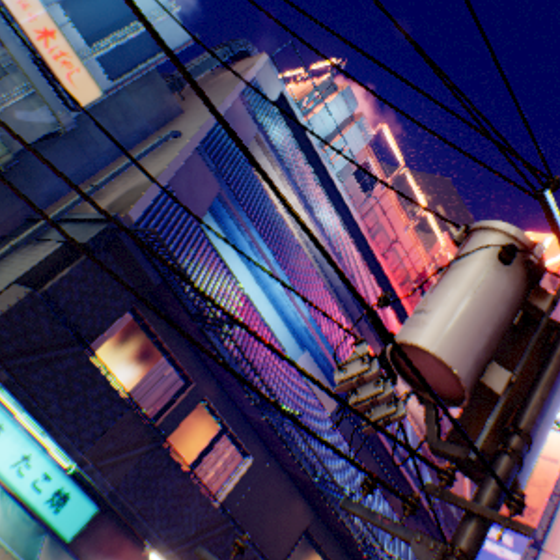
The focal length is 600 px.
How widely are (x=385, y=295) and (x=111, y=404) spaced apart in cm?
705

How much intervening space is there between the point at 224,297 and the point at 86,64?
6.22m

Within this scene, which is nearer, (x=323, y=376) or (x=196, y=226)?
(x=196, y=226)

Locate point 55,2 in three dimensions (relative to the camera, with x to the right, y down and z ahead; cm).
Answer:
(-494, -615, 1280)

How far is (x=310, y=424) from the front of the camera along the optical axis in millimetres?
15446

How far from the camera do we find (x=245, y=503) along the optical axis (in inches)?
607

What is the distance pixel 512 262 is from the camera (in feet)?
17.7

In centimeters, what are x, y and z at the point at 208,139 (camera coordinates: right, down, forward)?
(-179, -364, 1498)

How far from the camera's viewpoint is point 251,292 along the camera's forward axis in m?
17.1

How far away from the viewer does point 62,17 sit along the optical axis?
13131 mm

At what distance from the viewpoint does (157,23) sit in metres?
14.3

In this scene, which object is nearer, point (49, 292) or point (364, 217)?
point (49, 292)

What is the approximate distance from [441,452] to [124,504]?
833cm

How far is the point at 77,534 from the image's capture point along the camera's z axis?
41.9 ft

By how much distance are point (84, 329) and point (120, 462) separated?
98.6 inches

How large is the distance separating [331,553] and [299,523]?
4.97ft

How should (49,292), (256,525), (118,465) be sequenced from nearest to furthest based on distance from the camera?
(49,292) → (118,465) → (256,525)

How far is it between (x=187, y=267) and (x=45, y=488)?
458 centimetres

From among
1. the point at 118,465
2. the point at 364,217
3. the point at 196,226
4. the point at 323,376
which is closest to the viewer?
the point at 118,465

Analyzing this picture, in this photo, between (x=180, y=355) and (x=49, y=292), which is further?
(x=180, y=355)

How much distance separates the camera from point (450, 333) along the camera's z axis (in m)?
5.02

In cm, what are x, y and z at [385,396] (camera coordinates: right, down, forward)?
(109, 111, 627)

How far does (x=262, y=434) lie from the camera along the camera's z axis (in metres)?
15.3
